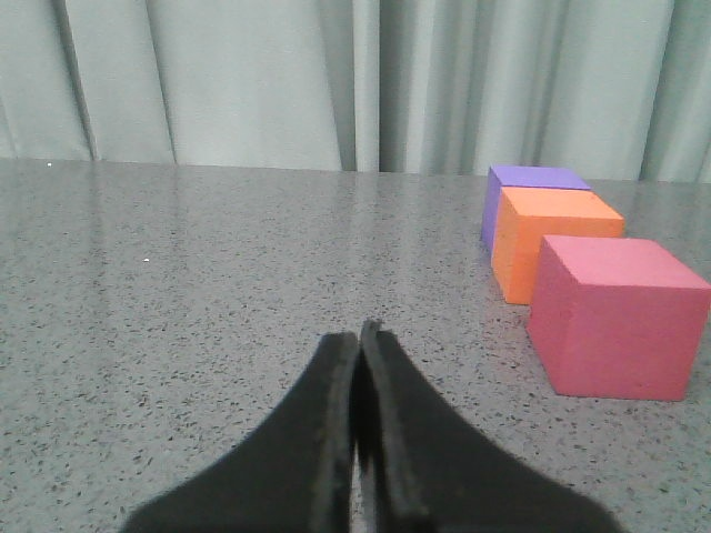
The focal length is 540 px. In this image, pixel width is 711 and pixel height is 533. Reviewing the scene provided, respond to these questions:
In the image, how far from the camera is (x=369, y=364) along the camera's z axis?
0.334 ft

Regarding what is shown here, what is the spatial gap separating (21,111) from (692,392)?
679mm

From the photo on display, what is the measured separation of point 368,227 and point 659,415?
0.268m

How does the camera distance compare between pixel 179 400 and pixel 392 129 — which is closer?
pixel 179 400

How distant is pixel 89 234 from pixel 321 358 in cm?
38.2

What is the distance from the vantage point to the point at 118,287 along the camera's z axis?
0.348 meters

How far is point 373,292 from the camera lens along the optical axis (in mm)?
350

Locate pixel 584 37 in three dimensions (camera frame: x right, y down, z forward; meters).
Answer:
(0.253, -0.226, 0.607)

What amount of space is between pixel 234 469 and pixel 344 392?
2.8cm

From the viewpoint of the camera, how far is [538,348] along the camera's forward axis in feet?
0.943

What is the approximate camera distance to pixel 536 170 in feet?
1.397

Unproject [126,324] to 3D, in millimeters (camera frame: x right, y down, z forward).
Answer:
(-128, 46, 305)

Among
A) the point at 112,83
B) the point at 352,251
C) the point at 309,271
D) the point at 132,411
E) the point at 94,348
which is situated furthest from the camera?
the point at 112,83

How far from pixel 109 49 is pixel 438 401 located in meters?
0.616

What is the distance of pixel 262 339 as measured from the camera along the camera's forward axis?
29.5cm

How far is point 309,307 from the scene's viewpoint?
330 mm

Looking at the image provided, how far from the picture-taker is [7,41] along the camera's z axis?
0.586 m

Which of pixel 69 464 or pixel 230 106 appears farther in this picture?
pixel 230 106

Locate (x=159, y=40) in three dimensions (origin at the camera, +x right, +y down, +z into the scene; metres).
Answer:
(-0.217, -0.222, 0.604)

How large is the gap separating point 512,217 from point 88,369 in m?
0.251

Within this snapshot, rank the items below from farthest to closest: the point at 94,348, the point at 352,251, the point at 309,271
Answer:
the point at 352,251 → the point at 309,271 → the point at 94,348

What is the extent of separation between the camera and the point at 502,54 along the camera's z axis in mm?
608
